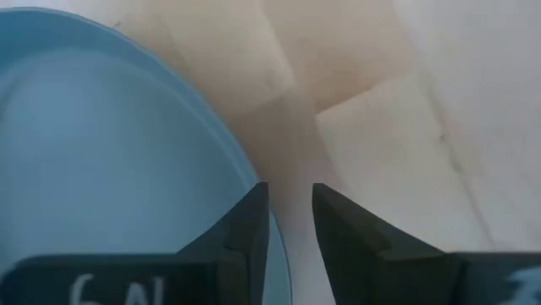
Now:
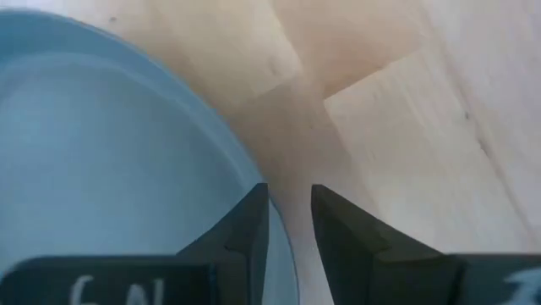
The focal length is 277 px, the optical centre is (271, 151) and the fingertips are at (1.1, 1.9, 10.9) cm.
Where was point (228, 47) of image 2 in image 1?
[229, 59]
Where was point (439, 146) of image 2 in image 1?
[417, 164]
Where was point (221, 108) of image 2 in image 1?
[223, 114]
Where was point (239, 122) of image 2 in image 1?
[239, 129]
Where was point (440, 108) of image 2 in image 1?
[420, 129]
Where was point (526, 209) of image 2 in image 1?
[490, 225]
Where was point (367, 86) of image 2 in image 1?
[355, 105]
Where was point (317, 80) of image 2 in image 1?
[309, 95]
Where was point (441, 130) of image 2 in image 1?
[419, 149]
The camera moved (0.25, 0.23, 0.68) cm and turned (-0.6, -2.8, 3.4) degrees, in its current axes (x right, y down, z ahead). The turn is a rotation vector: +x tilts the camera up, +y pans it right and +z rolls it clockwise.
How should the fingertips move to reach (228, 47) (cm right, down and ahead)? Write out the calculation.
In image 1: (229, 59)
Lens distortion: small, but the shift is too small to rely on once the turn is undone
Depth by eye: about 12.5 cm
Right of the camera = (x - centre x) * depth / focal length = (228 - 271) * 12.5 / 277 = -1.9 cm
Down from the camera = (y - centre y) * depth / focal length = (47 - 151) * 12.5 / 277 = -4.7 cm
Offset = (right, down, depth) - fingertips = (-1.9, -4.7, 12.5) - (1.1, 1.9, 10.9) = (-3.0, -6.6, 1.6) cm
Is that point where the fingertips would close? no
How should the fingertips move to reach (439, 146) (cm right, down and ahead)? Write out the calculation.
In image 1: (417, 164)
Lens distortion: small
Corrected for the turn = (417, 164) rotated by (0.6, 2.8, -3.4) degrees = (435, 152)
Parallax in y = 152 - 146 = 6 px, too small to triangulate
Depth by eye: about 10.9 cm
Right of the camera = (x - centre x) * depth / focal length = (439 - 271) * 10.9 / 277 = 6.6 cm
Down from the camera = (y - centre y) * depth / focal length = (146 - 151) * 10.9 / 277 = -0.2 cm
Offset = (right, down, depth) - fingertips = (6.6, -0.2, 10.9) - (1.1, 1.9, 10.9) = (5.5, -2.1, 0.0) cm
Is that point where the fingertips would close? no
